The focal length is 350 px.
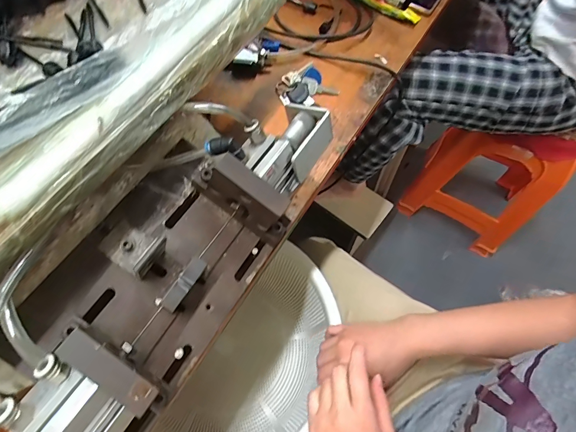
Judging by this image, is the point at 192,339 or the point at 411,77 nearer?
the point at 192,339

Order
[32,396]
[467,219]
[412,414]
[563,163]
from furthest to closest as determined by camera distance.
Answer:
[467,219], [563,163], [412,414], [32,396]

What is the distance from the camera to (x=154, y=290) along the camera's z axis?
305 mm

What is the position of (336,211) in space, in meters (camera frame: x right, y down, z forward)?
(0.142, -0.013, 1.059)

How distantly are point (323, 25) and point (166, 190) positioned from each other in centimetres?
39.1

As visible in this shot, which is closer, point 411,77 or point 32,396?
point 32,396

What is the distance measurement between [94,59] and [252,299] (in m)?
0.513

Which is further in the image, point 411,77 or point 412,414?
point 411,77

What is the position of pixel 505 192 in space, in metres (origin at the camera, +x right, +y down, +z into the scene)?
(0.836, -0.092, 1.406)

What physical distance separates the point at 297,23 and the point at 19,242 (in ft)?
1.800

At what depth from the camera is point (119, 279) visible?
295 mm

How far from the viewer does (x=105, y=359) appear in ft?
0.718

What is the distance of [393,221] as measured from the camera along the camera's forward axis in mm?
1284

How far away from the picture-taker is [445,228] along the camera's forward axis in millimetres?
1264

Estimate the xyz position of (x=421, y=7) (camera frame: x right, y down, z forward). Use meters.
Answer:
(0.225, -0.355, 0.609)

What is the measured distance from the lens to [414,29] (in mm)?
582

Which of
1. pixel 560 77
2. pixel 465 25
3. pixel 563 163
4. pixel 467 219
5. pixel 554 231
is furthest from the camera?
pixel 554 231

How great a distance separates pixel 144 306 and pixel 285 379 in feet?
1.204

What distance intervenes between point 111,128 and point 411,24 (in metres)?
0.540

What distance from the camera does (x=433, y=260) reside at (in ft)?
4.388

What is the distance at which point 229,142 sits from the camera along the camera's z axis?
29.8 cm

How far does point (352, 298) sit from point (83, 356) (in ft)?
1.329

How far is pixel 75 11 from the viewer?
31.0cm
